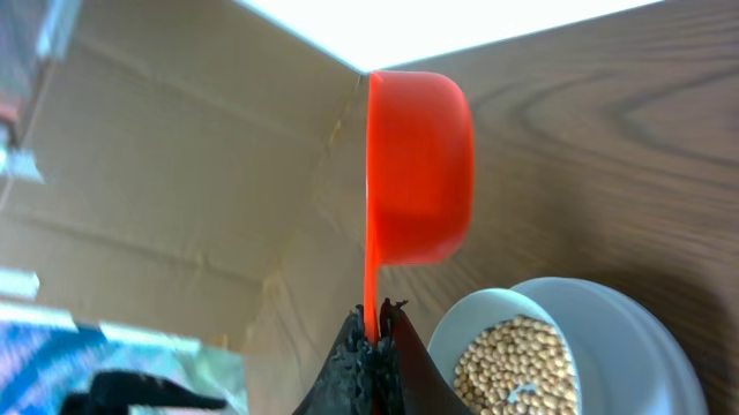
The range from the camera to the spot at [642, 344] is 21 cm.
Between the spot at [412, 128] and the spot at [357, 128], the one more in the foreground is the spot at [412, 128].
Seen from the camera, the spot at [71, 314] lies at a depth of 86 cm.
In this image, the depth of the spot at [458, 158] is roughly 10 cm.
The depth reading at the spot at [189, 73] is 82 cm.
